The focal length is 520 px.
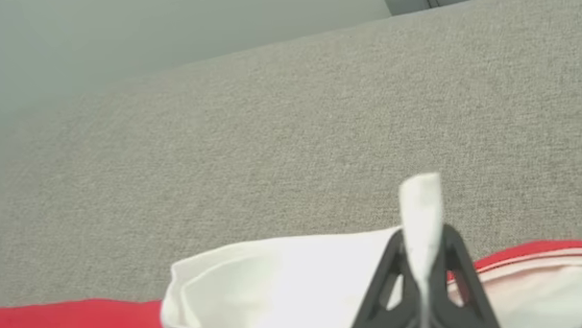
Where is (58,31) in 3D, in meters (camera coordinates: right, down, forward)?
(-0.351, -0.203, 0.901)

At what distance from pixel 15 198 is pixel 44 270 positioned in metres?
0.12

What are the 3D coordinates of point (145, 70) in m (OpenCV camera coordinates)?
(-0.226, -0.148, 0.907)

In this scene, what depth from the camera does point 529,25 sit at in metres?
0.27

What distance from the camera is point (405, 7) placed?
65.2 centimetres

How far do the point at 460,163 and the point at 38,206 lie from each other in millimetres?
320

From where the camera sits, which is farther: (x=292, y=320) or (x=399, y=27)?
(x=399, y=27)

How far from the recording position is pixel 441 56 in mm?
292

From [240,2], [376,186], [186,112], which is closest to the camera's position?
[376,186]

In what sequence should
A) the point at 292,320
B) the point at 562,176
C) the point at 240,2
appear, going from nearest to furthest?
the point at 292,320, the point at 562,176, the point at 240,2

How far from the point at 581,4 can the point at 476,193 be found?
13.7 centimetres

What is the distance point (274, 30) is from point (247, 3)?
5.1 centimetres

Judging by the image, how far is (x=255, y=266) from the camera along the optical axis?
0.14 meters

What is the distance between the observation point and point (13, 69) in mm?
1010

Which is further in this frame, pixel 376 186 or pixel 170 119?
pixel 170 119

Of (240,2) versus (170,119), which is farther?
(240,2)

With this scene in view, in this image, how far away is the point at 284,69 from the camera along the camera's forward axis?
1.220 ft

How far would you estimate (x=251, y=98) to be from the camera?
1.190 ft

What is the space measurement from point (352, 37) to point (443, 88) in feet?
0.34

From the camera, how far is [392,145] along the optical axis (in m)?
0.26

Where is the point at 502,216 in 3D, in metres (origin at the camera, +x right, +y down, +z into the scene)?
(0.086, 0.021, 0.199)

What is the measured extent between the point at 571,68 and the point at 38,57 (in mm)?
922

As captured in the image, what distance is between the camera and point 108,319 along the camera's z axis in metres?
0.26
